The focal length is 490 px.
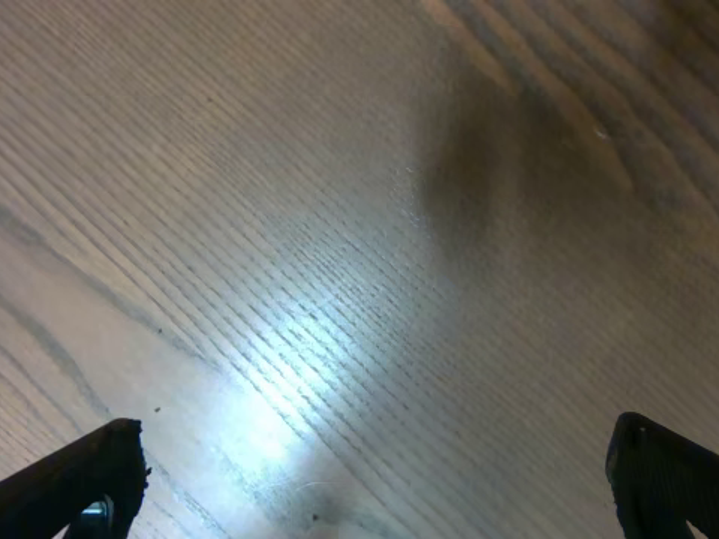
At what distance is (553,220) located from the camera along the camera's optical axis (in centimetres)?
20.0

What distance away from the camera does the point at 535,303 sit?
0.206m

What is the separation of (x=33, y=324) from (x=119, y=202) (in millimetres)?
84

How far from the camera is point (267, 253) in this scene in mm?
224

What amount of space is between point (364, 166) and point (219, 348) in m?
0.111

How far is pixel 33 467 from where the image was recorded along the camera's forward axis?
0.237 ft

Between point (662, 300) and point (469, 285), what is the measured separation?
0.257 ft

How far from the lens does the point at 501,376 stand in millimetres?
213

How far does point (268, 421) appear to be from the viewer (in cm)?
23.7

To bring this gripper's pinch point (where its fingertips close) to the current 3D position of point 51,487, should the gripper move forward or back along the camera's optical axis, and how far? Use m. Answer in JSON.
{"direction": "back", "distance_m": 0.026}

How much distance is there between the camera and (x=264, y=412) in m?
0.236

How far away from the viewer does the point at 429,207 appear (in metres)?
0.208

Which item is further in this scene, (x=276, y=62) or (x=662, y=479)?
(x=276, y=62)

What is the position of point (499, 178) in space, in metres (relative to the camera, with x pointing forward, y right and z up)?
(0.201, 0.058, 0.038)

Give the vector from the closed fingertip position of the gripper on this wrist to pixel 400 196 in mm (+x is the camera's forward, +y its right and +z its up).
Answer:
(114, 18, 65)

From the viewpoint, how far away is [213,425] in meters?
0.243

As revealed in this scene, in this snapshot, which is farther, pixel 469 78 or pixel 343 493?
pixel 343 493

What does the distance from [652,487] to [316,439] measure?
175mm

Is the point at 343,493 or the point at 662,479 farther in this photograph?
the point at 343,493

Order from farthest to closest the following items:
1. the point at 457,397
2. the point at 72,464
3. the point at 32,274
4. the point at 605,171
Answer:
the point at 32,274, the point at 457,397, the point at 605,171, the point at 72,464

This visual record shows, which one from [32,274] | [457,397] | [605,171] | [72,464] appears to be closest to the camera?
[72,464]

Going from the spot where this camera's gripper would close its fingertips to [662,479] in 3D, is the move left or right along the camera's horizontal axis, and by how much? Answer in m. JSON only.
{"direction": "right", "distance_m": 0.049}

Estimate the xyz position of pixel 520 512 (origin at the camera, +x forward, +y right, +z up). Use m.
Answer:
(0.221, 0.074, -0.112)

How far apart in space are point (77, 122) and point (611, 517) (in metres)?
0.306

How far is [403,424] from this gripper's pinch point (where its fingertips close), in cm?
13.6

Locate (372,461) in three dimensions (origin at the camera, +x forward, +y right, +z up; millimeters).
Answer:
(230, 6, -91)

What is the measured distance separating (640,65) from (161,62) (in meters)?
0.201
